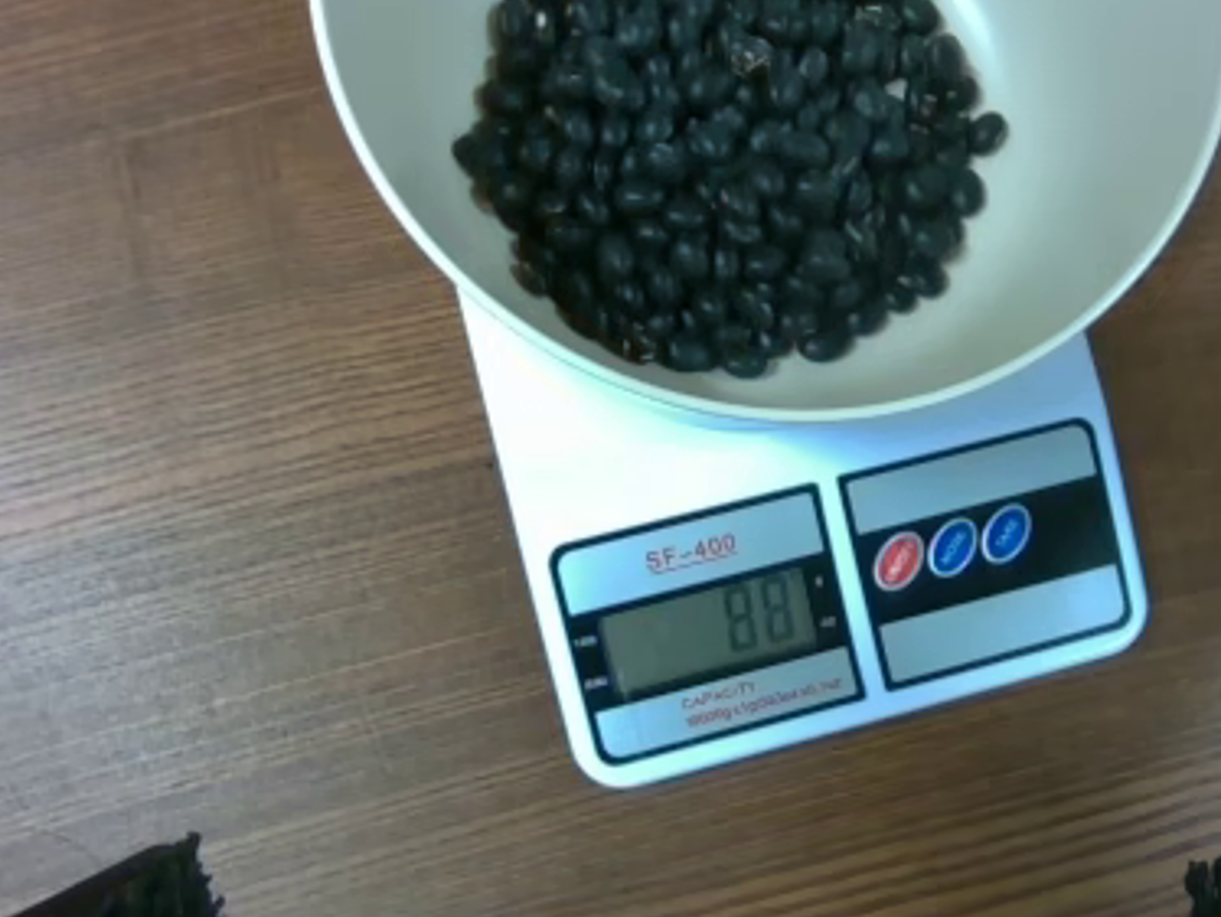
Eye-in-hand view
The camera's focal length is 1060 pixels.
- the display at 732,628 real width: 21 mm
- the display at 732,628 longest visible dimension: 51 mm
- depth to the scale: 263 mm
